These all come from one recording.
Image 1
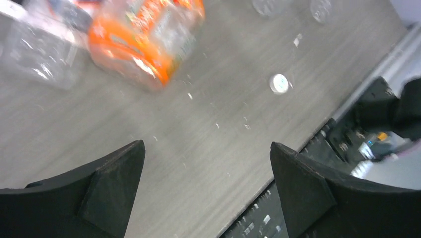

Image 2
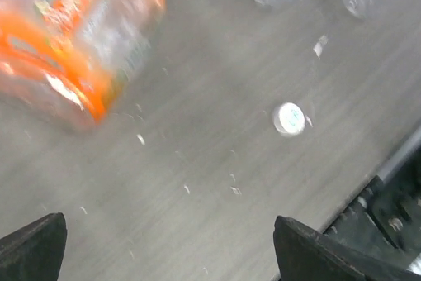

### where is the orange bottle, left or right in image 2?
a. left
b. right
a

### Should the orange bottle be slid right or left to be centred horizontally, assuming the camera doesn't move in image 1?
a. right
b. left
a

